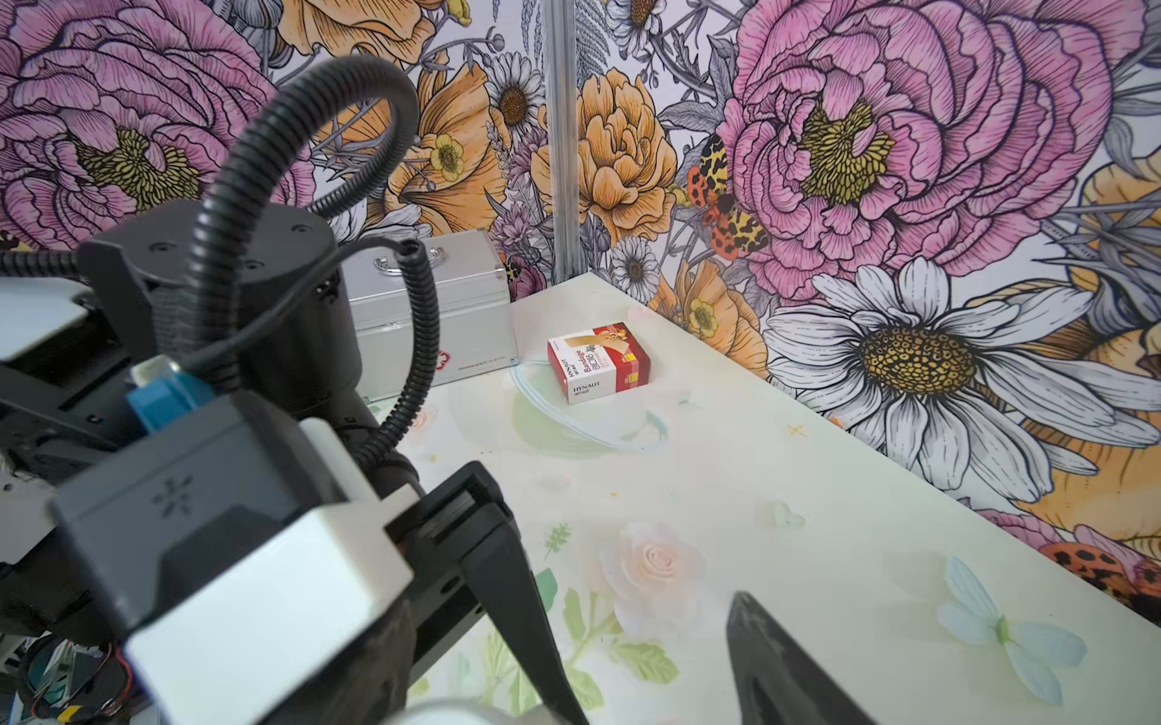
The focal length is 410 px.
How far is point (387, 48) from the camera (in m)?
0.565
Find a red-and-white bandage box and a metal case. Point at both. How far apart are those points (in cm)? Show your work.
Red-and-white bandage box: at (598, 358), depth ≈ 60.3 cm
Metal case: at (478, 341), depth ≈ 62.2 cm
Offset across the image ≈ 18.6 cm
Depth offset = 62.2 - 60.3 = 1.9 cm
Total distance = sqrt(offset across the image^2 + depth offset^2) = sqrt(18.6^2 + 1.9^2) = 18.7 cm
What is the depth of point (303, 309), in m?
0.133
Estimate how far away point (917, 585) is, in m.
0.404
